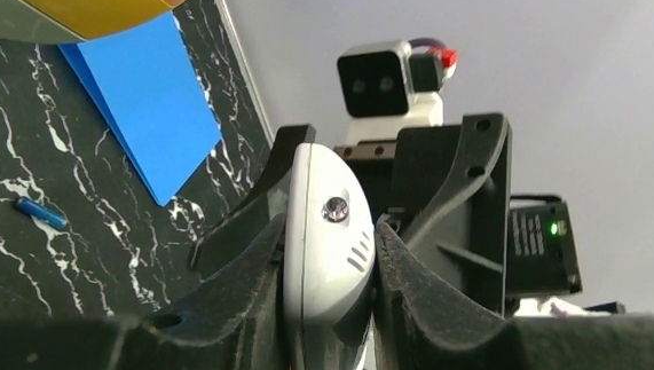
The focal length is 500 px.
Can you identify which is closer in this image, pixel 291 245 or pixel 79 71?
pixel 291 245

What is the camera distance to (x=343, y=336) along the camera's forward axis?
0.10m

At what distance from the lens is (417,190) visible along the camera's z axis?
253 millimetres

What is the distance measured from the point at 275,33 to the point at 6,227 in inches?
19.88

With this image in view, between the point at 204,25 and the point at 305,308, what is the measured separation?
64.4cm

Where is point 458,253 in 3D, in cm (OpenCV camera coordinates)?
(5.3, 2.7, 19.9)

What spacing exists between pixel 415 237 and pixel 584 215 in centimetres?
68.3

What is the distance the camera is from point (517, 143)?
2.401ft

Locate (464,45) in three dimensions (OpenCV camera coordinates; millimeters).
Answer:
(196, -200, 694)

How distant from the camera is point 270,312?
9.3 cm

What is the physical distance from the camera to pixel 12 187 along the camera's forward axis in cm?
40.2

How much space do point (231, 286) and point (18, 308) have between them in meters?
0.39

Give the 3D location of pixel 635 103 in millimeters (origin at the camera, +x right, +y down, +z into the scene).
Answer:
(419, -110, 652)

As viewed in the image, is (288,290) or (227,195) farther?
(227,195)

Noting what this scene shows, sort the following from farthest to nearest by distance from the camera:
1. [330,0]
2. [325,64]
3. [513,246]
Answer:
[325,64] → [330,0] → [513,246]

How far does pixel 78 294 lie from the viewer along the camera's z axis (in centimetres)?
44.4

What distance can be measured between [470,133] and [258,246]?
15.3 centimetres

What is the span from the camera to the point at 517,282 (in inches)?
11.36

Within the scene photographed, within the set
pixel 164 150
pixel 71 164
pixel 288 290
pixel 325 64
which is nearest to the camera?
pixel 288 290

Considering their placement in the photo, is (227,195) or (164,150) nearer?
(164,150)

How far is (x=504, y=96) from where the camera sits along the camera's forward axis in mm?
707

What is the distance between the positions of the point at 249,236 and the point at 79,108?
0.34 metres

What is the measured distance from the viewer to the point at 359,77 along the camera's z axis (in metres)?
0.30
